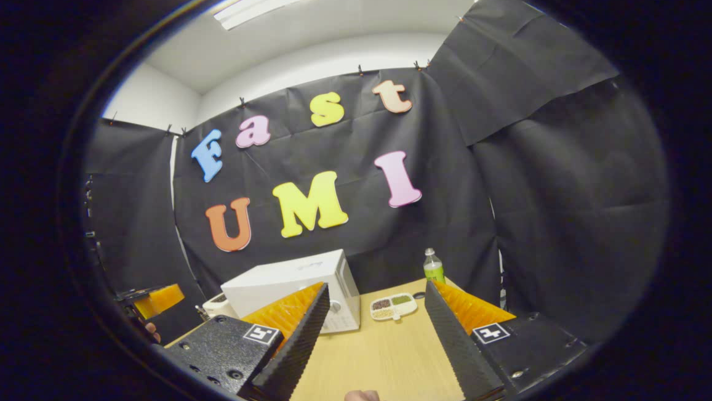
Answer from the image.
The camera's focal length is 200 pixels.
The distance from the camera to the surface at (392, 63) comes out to 1.05 metres.
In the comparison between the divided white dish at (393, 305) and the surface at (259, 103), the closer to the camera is the divided white dish at (393, 305).
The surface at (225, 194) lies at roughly 0.93 metres from the camera.
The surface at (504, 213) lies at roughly 0.75 metres from the camera.
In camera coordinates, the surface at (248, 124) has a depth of 1.00 metres.
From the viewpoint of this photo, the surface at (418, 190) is 0.92 metres away.
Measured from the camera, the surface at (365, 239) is 0.91 metres away.
